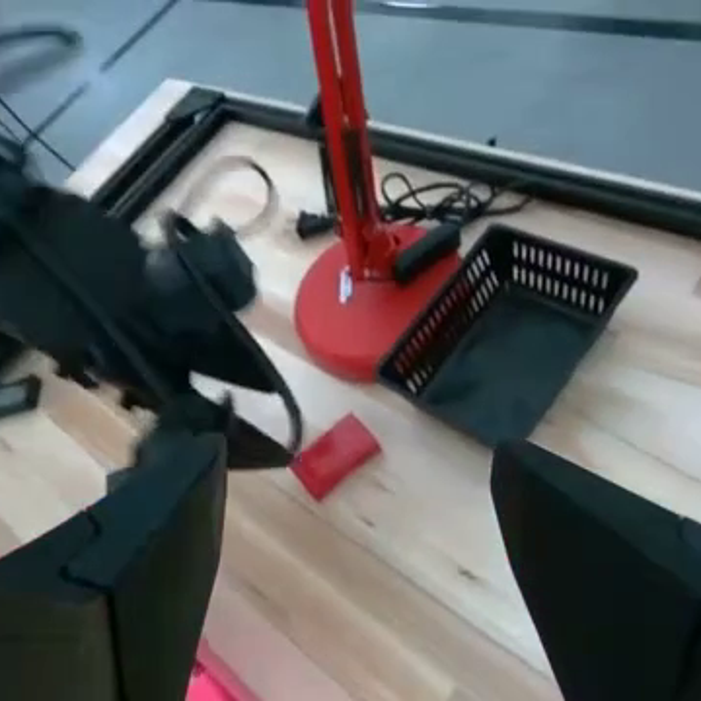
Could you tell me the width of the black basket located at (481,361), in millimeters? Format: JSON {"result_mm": 110}
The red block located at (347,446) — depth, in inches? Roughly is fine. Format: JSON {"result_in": 18}
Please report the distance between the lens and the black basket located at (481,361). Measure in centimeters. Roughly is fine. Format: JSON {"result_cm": 48}
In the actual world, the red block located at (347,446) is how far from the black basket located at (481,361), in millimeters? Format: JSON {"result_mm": 121}
